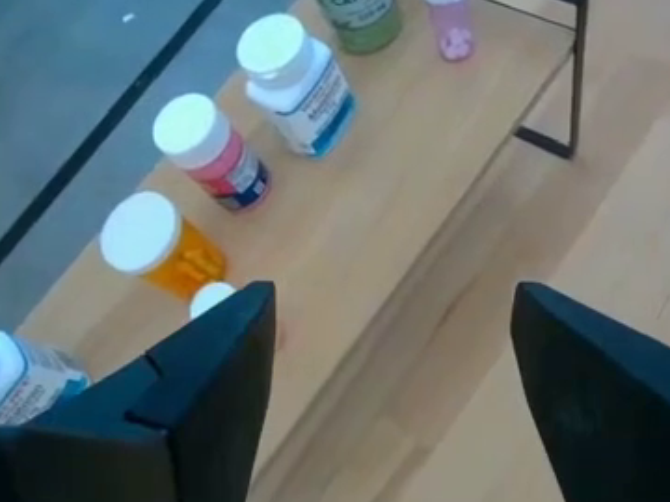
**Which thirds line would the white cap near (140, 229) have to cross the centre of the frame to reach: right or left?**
right

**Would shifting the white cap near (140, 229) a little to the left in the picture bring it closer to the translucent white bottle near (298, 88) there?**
no

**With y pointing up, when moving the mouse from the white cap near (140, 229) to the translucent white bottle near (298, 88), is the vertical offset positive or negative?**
positive

